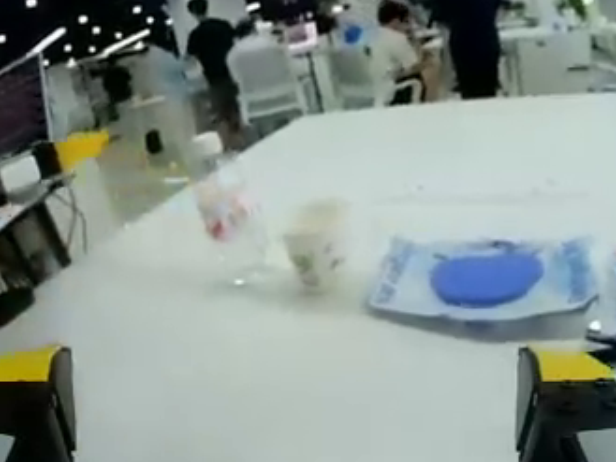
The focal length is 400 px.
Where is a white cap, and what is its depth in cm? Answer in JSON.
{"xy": [208, 144], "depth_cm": 41.6}
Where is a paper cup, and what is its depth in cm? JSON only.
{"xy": [315, 244], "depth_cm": 37.4}
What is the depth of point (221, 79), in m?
3.276
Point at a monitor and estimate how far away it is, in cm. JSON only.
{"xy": [4, 111], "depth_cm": 64.9}
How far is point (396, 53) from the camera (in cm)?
253.7
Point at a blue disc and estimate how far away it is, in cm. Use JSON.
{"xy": [474, 281], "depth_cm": 32.7}
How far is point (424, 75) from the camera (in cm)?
270.3
